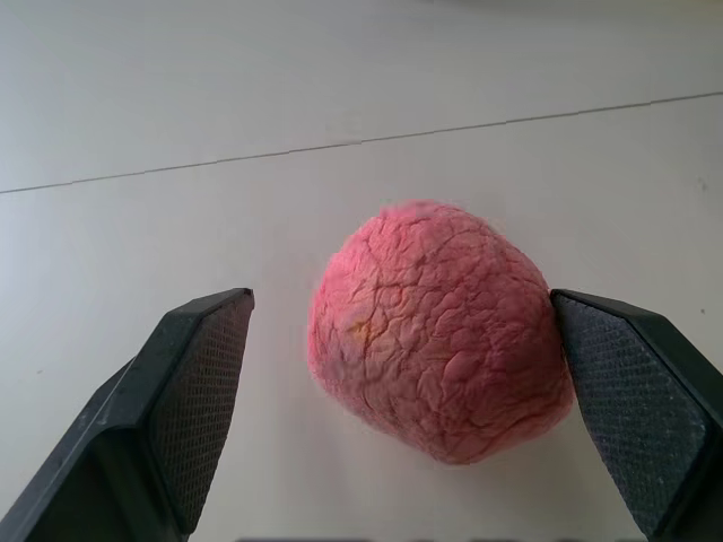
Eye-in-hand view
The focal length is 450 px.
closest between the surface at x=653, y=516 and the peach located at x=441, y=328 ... surface at x=653, y=516
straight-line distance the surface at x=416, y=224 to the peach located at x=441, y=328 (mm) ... 25
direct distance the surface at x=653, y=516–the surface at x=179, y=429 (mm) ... 72
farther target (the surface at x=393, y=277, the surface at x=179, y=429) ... surface at x=393, y=277
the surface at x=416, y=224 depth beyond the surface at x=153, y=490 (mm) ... 38
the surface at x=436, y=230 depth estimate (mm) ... 97
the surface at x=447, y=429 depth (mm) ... 85
